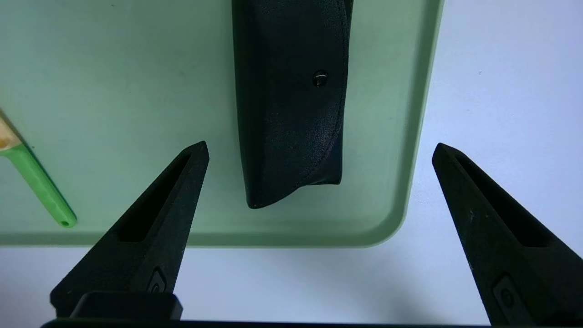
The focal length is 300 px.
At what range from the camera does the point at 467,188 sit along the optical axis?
3.67 inches

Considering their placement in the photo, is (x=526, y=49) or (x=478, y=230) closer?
(x=478, y=230)

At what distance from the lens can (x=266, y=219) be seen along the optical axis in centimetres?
25.1

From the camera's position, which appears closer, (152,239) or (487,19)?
(152,239)

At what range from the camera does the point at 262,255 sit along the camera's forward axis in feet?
0.877

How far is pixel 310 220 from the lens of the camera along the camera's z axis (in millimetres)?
251

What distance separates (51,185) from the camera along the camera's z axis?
23.4 centimetres

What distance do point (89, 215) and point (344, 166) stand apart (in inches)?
8.59

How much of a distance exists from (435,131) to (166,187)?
0.199m

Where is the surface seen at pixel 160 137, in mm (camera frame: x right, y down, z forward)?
(-101, -21, 221)

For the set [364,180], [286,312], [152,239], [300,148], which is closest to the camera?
[152,239]

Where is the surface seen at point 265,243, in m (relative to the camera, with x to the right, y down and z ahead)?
(-0.025, 0.068, 0.258)

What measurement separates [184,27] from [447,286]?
314 millimetres

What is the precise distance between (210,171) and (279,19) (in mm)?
126

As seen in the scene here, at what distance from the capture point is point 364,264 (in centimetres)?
27.2

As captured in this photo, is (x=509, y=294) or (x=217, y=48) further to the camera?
(x=217, y=48)

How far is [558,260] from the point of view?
0.068 meters

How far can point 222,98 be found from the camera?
21.0 centimetres

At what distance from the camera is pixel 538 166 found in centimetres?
23.2

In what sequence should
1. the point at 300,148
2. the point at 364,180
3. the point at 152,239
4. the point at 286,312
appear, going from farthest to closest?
the point at 286,312
the point at 364,180
the point at 300,148
the point at 152,239

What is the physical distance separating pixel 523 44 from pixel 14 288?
0.478m

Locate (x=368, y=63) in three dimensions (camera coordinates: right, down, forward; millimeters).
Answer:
(51, -70, 200)

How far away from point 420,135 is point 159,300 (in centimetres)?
20.7
